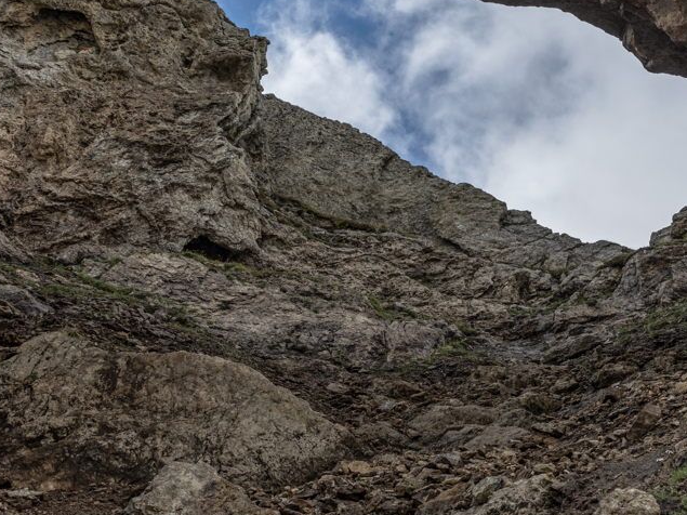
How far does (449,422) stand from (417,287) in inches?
480

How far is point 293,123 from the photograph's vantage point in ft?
124

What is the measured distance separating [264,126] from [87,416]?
22485 millimetres

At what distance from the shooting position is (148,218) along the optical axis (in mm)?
26028

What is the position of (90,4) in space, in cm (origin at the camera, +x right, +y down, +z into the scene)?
(-763, -763, 2919)

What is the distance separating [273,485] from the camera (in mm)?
13226

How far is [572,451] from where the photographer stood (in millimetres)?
11614

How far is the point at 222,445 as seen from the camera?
44.9ft

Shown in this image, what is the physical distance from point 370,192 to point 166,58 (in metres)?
9.60

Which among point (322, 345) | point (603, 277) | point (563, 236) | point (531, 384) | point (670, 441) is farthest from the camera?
point (563, 236)

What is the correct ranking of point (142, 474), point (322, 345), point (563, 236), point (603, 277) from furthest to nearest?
point (563, 236)
point (603, 277)
point (322, 345)
point (142, 474)

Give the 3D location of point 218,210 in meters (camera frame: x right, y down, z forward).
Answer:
(-3.44, -1.32, 26.88)

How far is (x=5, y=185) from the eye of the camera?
84.6ft

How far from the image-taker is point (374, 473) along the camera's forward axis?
12888 millimetres

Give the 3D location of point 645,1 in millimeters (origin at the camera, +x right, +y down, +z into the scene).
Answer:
(5251, -4443, 16305)

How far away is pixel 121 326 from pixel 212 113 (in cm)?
1107

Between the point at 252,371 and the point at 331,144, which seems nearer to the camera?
the point at 252,371

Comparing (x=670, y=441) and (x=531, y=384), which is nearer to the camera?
(x=670, y=441)

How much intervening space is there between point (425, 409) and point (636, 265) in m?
11.9

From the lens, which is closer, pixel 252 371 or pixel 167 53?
pixel 252 371

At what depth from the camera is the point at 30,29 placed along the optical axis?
28669 mm

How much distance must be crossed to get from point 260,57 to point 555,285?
12.1 metres

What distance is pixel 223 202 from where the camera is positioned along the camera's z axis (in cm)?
2728
